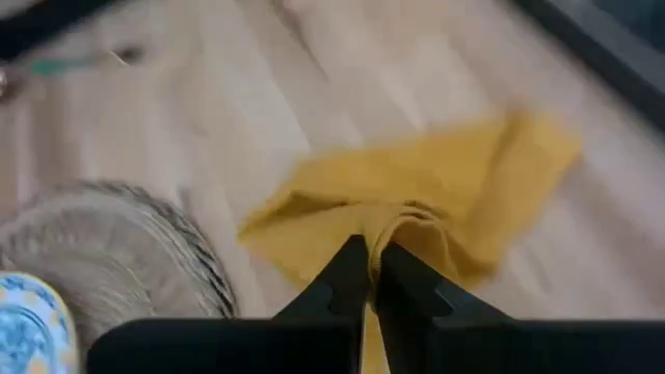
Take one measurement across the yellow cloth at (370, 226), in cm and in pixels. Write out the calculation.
True span ≈ 22.9 cm
Opposite edges: (258, 252), (554, 185)
Span in the image = √((554 - 258)² + (252 - 185)²) = 303 px
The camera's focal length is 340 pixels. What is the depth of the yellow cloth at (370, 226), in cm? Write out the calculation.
Distance from the camera = focal length · true span / span in the image = 340 · 22.9 / 303 = 25.7 cm
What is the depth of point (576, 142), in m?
0.25
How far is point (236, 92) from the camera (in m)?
0.35
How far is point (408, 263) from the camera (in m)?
0.08
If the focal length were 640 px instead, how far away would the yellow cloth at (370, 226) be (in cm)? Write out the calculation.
Distance from the camera = focal length · true span / span in the image = 640 · 22.9 / 303 = 48.4 cm
